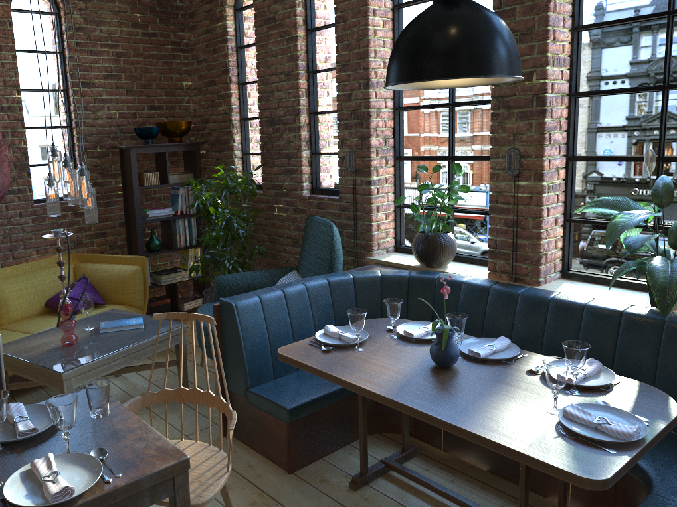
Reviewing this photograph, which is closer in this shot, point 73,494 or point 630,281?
point 73,494

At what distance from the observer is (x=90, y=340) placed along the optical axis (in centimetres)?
347

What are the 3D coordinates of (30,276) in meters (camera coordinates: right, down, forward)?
(-2.45, 0.19, 4.47)

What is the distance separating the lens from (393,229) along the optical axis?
4.29 meters

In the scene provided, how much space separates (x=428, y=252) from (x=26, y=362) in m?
2.46

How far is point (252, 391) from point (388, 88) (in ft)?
5.57

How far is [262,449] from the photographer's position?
3136 mm

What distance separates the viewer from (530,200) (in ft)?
10.7

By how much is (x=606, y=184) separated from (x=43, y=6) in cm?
443

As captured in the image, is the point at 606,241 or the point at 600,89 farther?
the point at 600,89

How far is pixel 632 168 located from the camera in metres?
3.16

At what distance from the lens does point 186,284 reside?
5.78 meters

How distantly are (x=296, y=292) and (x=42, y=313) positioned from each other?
7.84 feet

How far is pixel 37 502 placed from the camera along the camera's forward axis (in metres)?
1.56

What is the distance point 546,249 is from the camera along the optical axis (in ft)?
10.8

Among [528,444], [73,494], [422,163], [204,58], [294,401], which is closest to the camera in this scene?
[73,494]

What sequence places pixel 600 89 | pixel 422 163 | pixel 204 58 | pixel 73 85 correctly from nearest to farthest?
pixel 600 89
pixel 422 163
pixel 73 85
pixel 204 58

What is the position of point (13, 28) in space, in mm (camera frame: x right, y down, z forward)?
(-2628, -1826, 4473)

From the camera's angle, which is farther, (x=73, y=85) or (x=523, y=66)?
(x=73, y=85)

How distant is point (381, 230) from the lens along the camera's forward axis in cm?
420

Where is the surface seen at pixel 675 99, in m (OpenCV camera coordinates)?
(1.61, -0.75, 2.97)

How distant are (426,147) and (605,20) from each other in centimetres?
129

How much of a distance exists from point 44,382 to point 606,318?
2.92 meters
